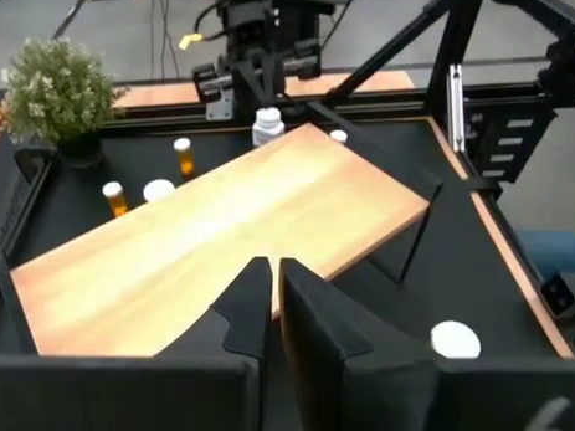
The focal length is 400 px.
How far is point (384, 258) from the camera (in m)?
0.556
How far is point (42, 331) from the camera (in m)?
0.351
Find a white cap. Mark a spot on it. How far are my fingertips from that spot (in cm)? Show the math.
Where the fingertips would meet: at (274, 281), depth ≈ 11.0 cm
White cap: at (455, 339), depth ≈ 40.2 cm
Ahead = object depth - fingertip depth = 40.2 - 11.0 = 29.2 cm
Right of the fingertips ≈ 20.9 cm
Down from the fingertips ≈ 11.0 cm
Total distance = sqrt(ahead^2 + right^2 + down^2) = sqrt(29.2^2 + 20.9^2 + 11.0^2) = 37.6 cm
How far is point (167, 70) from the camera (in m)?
2.665
